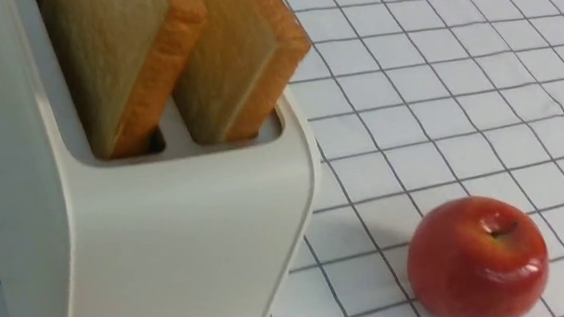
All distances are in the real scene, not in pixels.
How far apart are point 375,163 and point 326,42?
144 millimetres

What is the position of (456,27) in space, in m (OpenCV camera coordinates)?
(0.168, -0.127, 0.741)

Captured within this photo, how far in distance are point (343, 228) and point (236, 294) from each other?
0.19m

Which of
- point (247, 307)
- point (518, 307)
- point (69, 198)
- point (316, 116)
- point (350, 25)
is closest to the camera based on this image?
point (69, 198)

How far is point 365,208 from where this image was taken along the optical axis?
543mm

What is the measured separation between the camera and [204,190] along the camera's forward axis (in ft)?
0.93

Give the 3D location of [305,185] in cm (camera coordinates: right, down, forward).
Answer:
(1.0, 1.1, 30.7)

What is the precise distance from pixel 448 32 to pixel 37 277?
1.748 ft

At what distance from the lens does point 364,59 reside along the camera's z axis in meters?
0.67

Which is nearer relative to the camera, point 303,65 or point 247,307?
point 247,307

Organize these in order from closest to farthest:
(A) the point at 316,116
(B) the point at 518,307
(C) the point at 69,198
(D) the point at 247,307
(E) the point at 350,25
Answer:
(C) the point at 69,198 → (D) the point at 247,307 → (B) the point at 518,307 → (A) the point at 316,116 → (E) the point at 350,25

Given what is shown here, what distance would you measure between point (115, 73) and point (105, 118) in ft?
0.07

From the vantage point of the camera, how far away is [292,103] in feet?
1.01

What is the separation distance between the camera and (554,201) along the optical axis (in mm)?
609

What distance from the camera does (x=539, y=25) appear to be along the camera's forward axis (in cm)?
78.6

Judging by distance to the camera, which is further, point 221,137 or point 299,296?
point 299,296

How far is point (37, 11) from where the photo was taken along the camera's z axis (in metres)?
0.32

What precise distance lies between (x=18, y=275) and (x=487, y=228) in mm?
277

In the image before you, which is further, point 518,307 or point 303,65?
point 303,65

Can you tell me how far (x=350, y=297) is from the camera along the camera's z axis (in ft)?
1.59

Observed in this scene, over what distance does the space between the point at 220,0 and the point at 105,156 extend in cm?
7.7

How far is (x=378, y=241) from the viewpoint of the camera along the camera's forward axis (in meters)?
0.53

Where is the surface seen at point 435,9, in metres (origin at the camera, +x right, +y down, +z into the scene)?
(0.151, -0.148, 0.753)
